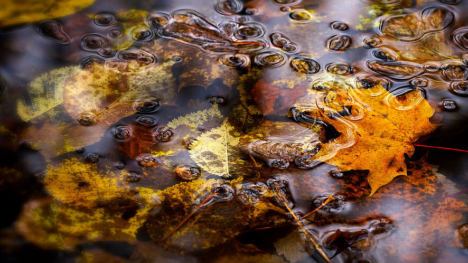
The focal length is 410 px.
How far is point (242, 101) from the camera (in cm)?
26.9
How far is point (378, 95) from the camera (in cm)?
27.0
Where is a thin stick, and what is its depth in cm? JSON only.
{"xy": [321, 253], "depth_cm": 21.3}
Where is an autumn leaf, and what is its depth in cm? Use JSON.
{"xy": [377, 134], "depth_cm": 25.0}
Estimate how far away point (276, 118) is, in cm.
26.2
